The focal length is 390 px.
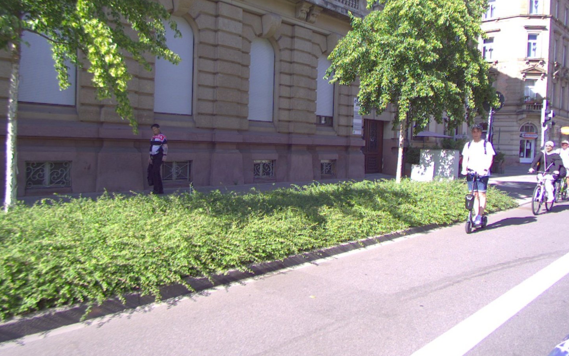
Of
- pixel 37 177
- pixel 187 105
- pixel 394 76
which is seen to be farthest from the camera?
pixel 187 105

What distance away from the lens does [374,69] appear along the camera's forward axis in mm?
10408

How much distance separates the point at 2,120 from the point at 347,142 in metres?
12.0

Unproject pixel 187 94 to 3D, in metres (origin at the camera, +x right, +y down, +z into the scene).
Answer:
(-2.93, -2.43, 11.50)

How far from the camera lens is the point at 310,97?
14635 millimetres

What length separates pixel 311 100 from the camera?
14.8 meters

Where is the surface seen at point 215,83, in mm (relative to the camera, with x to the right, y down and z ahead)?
(-2111, -2792, 11719)

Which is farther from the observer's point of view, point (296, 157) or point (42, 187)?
point (296, 157)

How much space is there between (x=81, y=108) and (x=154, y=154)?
208cm

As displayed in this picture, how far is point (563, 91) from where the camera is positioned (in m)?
38.0

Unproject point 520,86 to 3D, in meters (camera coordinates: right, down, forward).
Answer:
(20.41, -7.66, 34.99)

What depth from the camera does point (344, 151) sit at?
53.6 ft

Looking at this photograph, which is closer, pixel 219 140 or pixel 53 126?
pixel 53 126

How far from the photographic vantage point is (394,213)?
7.81 metres

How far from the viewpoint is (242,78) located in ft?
41.0

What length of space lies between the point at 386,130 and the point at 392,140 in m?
0.53

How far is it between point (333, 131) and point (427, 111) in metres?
4.22

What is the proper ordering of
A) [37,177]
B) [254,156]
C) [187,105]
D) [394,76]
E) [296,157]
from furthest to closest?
[296,157], [254,156], [187,105], [394,76], [37,177]

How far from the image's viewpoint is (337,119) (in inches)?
636

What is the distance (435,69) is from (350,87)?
20.4 ft

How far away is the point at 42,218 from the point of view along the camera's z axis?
4.48 m

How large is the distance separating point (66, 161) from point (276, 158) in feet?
22.3

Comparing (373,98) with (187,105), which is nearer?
(373,98)
